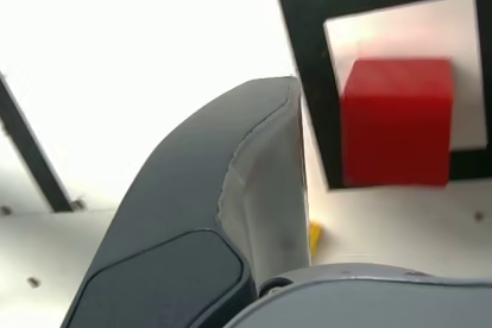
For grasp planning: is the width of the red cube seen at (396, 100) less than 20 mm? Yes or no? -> no
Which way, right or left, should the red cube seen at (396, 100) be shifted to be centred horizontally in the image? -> left
